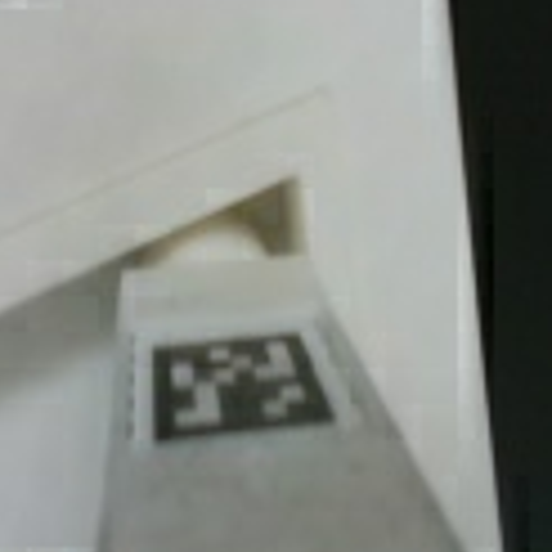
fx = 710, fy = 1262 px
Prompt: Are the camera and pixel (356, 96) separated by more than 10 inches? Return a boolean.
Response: False

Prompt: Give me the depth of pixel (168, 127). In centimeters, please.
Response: Roughly 11.2 centimeters.

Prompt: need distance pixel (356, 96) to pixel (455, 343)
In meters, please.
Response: Roughly 0.030 meters.

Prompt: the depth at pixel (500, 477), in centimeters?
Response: Roughly 16.3 centimeters.

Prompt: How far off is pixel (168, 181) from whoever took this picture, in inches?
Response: Roughly 4.5 inches.

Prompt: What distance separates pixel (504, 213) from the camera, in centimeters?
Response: Roughly 15.4 centimeters.

